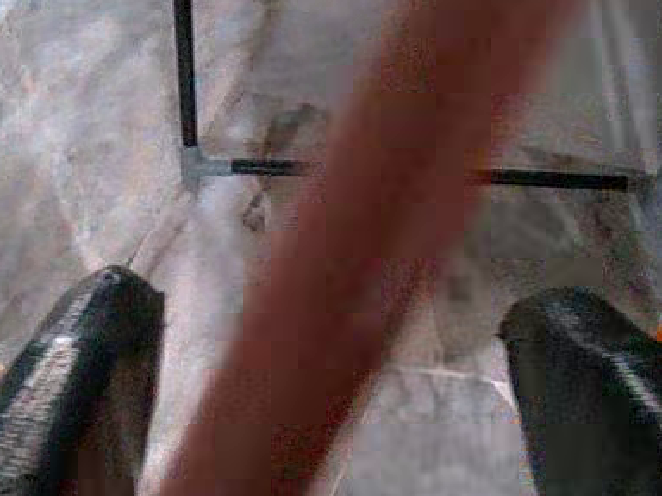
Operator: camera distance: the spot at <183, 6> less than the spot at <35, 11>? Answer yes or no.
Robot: Yes
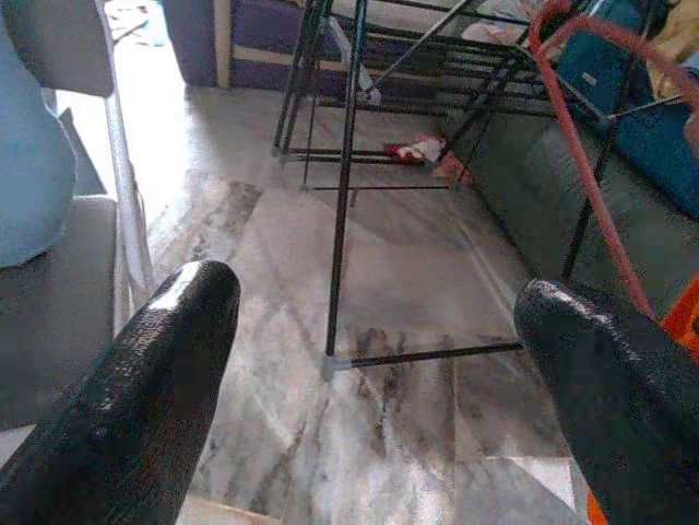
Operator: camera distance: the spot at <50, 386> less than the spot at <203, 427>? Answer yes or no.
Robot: No
